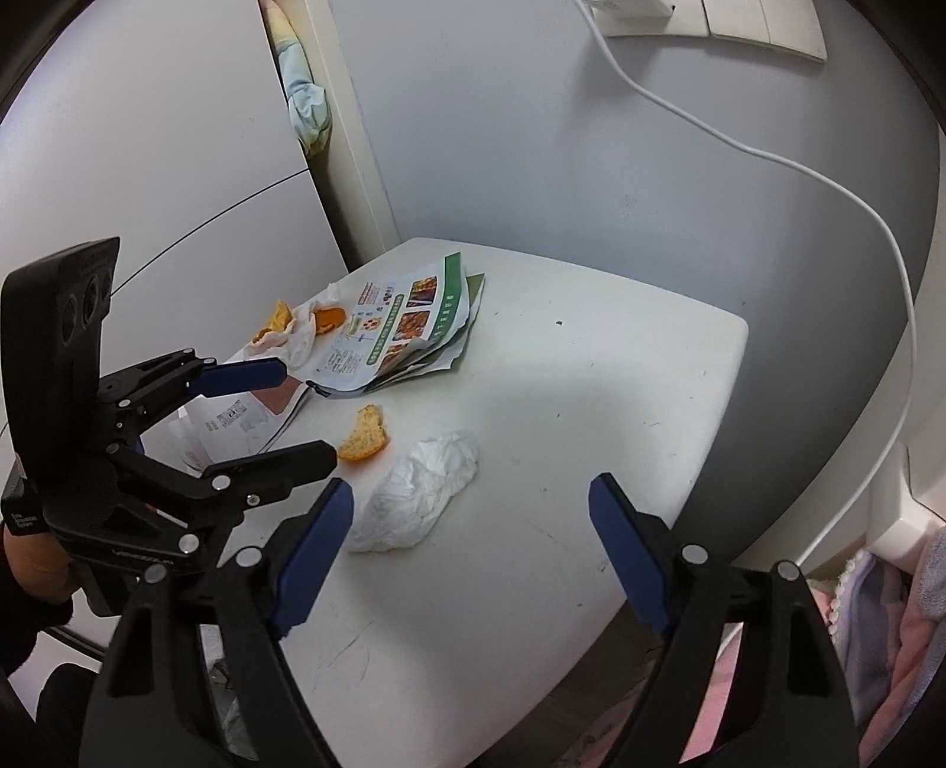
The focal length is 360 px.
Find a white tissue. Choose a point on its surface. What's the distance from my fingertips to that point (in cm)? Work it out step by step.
Where the fingertips would meet: at (472, 492), depth ≈ 12.9 cm
White tissue: at (405, 505), depth ≈ 15.1 cm
Ahead = object depth − fingertip depth = 15.1 − 12.9 = 2.2 cm
Right of the fingertips ≈ -2.9 cm
Down from the fingertips ≈ 1.3 cm
Distance = √(ahead² + right² + down²) = √(2.2² + (-2.9)² + 1.3²) = 3.9 cm
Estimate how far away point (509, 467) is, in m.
0.165
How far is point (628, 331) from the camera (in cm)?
21.5
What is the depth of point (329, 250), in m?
0.467
